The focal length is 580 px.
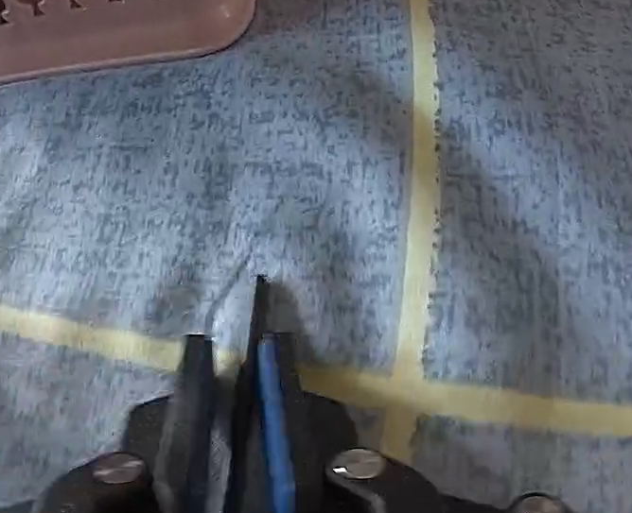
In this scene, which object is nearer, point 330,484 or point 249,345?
point 330,484

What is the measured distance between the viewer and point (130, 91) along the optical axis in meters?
0.167

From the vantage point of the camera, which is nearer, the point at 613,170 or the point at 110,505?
the point at 110,505

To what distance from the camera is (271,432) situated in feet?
0.301

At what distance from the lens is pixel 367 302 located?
0.131m

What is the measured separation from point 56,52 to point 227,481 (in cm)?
14.9

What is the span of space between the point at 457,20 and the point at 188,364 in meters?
0.132

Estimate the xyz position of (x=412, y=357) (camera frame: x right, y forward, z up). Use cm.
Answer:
(2.1, 12.4, -2.2)

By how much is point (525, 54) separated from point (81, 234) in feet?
0.454

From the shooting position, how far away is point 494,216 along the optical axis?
136mm

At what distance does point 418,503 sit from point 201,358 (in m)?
0.054

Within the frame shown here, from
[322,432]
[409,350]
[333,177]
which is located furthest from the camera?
[333,177]

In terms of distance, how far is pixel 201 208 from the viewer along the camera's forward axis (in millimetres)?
147

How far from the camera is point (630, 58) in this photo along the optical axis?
0.157m

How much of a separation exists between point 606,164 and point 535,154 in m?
0.021

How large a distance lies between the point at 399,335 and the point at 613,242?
5.9 centimetres

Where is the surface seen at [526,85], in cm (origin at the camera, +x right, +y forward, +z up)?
(6.1, 15.4, 4.7)

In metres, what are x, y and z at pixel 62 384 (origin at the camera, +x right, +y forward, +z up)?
(-0.060, 0.128, -0.032)

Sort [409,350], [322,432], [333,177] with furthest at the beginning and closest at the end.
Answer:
[333,177], [409,350], [322,432]

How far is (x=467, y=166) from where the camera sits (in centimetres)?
14.4

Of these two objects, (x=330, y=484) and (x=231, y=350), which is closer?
(x=330, y=484)

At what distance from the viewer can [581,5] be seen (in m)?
0.169

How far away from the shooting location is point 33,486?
0.384 feet
